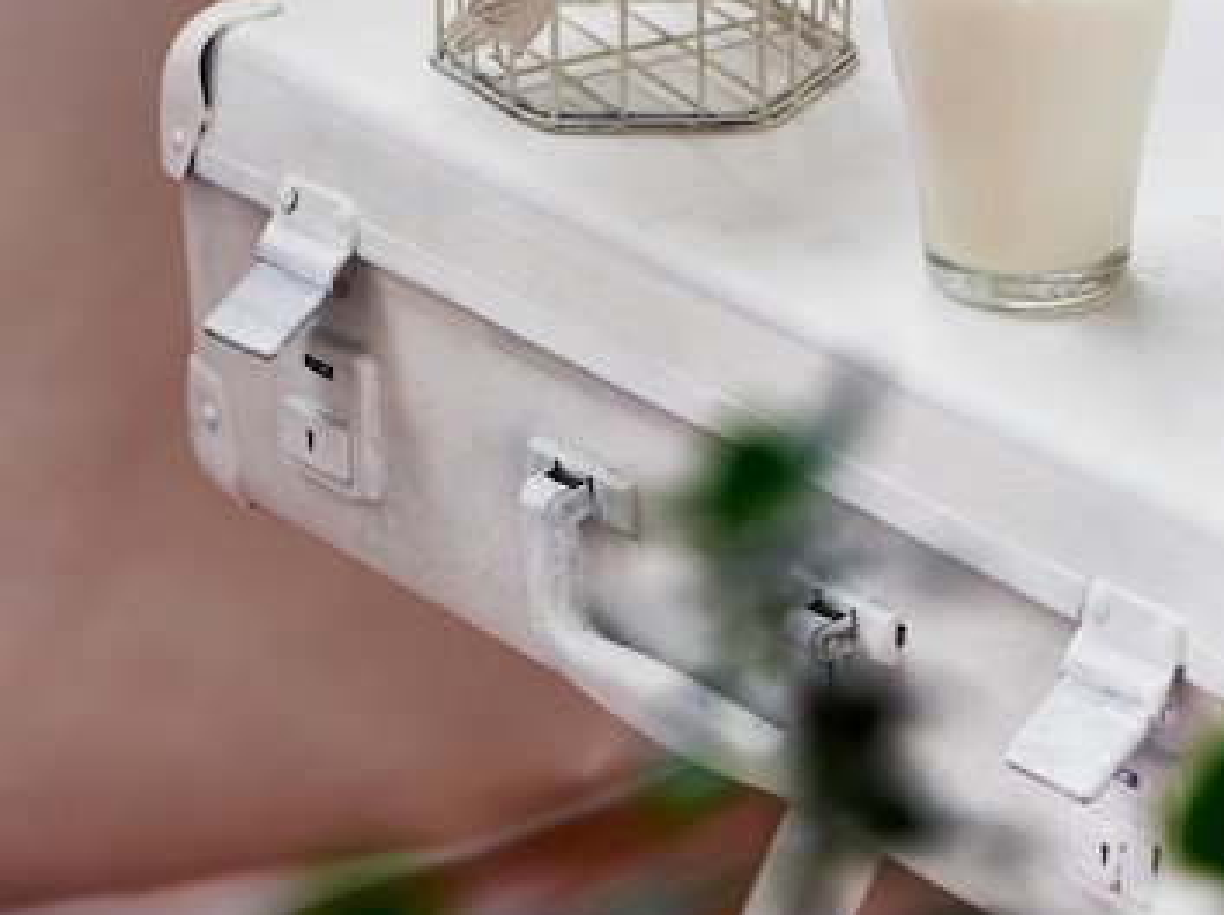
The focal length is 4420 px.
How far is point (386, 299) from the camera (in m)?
1.155
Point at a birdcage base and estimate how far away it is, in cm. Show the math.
Pixel: (660, 60)
Edge pixels: (438, 67), (851, 50)
Apparent size = √((851 − 438)² + (67 − 50)²) = 413 px
Physical size ≈ 10.9 cm
Distance from the camera = focal length × physical size / apparent size = 4420 × 10.9 / 413 = 116.7 cm
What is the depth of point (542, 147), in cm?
113.2
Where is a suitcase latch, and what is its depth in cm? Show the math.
Pixel: (1104, 694)
Edge pixels: (1052, 785), (1152, 604)
Apparent size = √((1152 − 1052)² + (785 − 604)²) = 207 px
Physical size ≈ 4.6 cm
Distance from the camera = focal length × physical size / apparent size = 4420 × 4.6 / 207 = 98.2 cm
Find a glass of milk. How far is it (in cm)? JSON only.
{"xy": [1028, 36], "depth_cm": 103.3}
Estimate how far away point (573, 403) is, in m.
1.111
